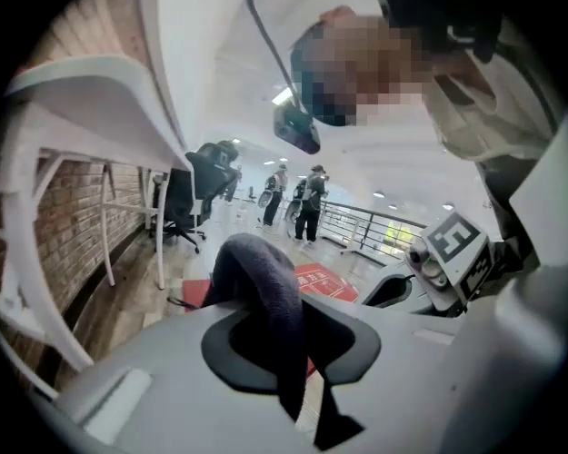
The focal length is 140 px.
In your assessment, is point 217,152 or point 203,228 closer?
point 217,152

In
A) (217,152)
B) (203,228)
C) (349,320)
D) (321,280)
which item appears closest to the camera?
(349,320)

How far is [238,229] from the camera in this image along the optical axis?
244.5cm

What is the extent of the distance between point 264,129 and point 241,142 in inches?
30.48

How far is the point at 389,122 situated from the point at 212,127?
182.82 inches

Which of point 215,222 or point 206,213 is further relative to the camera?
point 215,222

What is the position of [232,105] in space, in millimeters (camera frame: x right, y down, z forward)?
(-1310, -3058, 2663)

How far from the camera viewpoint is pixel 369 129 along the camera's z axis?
3.07 meters

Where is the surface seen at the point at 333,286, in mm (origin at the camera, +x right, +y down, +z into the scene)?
(114, 139, 294)

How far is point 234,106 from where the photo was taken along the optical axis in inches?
106.05

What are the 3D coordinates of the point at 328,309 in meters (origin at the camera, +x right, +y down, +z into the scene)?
(0.028, 0.051, 0.076)

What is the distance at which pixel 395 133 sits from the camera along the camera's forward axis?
271.6 centimetres

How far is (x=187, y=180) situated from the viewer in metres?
0.92

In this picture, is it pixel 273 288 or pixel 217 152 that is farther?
pixel 217 152

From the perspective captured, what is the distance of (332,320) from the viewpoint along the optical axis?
0.07 m

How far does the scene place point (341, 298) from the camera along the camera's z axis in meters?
0.26

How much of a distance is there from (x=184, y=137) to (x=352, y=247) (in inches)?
164.46

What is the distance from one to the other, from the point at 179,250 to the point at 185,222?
0.31m

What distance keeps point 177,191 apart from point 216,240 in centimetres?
88.3

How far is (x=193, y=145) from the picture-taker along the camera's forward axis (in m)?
2.82

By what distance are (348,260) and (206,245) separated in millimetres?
2460

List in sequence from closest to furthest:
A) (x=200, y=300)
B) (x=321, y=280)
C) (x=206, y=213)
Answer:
(x=200, y=300)
(x=321, y=280)
(x=206, y=213)

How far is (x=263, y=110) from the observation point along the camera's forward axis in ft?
9.73
